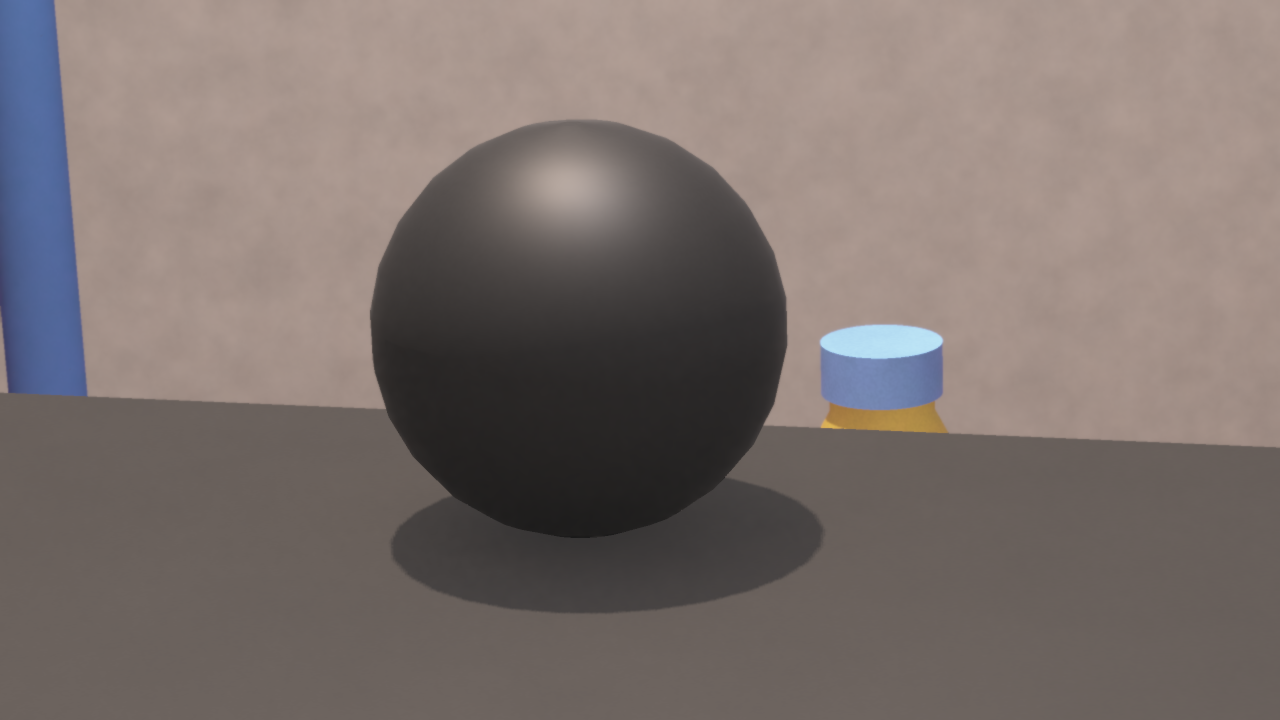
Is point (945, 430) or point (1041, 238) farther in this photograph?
point (1041, 238)

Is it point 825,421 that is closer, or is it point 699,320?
point 699,320

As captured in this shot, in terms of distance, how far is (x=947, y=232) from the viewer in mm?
3314

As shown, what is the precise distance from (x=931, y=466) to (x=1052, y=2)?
8.977ft

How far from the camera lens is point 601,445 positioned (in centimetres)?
49.7

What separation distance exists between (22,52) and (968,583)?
1.250 ft

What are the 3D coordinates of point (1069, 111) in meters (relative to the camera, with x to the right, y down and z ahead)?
(0.429, -0.248, 3.275)

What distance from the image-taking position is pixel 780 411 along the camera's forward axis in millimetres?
3373

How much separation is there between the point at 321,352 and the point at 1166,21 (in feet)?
3.02

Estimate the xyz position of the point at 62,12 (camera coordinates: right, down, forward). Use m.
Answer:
(-0.579, -0.348, 3.286)

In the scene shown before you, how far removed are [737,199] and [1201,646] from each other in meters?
0.10

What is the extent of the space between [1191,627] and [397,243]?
136 mm

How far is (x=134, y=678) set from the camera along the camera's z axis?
1.560 ft

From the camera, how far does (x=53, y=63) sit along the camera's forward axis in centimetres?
81.2

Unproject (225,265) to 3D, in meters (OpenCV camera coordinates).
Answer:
(-0.424, -0.097, 3.353)

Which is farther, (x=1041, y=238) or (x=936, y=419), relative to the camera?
(x=1041, y=238)

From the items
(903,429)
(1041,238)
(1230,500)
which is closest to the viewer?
(1230,500)

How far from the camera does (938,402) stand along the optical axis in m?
3.36

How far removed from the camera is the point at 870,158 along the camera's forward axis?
329.6 centimetres

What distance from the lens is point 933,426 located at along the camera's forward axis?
80.2cm

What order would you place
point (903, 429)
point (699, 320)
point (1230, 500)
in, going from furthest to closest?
1. point (903, 429)
2. point (1230, 500)
3. point (699, 320)

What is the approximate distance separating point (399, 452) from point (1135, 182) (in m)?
2.78

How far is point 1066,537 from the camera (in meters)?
0.52
